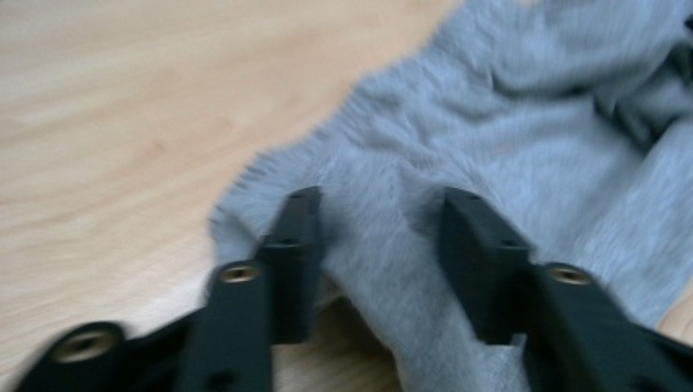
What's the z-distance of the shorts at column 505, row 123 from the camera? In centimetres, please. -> 19.9 centimetres
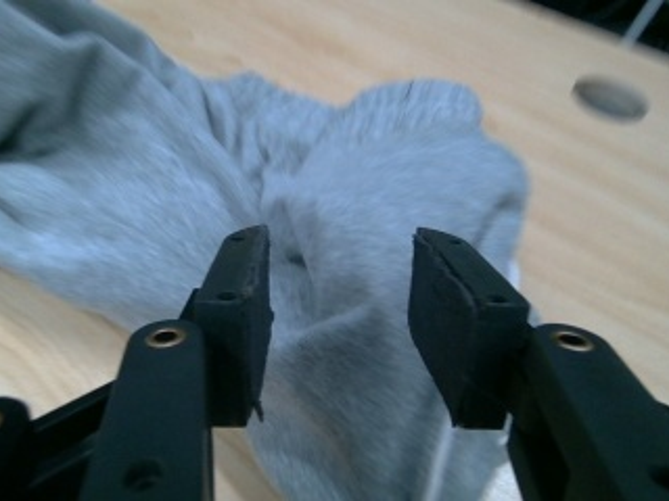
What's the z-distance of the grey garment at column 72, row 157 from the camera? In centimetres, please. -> 20.8 centimetres
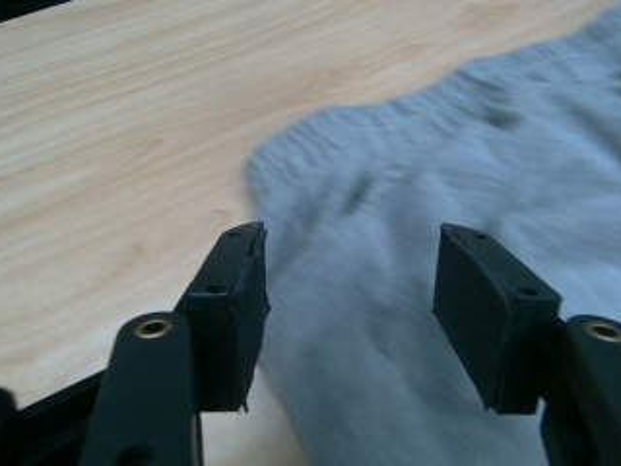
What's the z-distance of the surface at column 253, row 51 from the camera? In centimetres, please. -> 26.0 centimetres
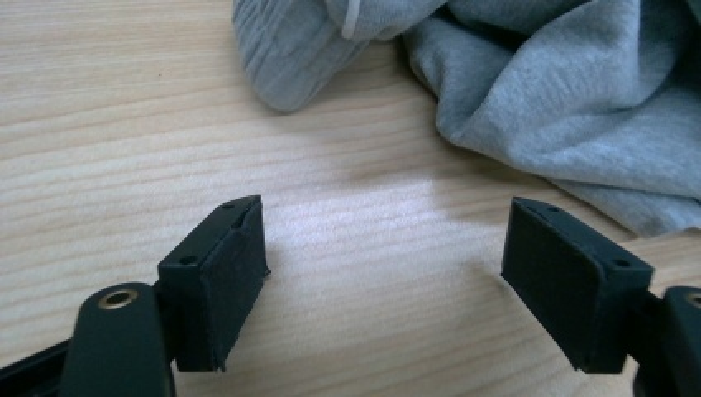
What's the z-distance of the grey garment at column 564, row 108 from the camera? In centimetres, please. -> 9.7 centimetres
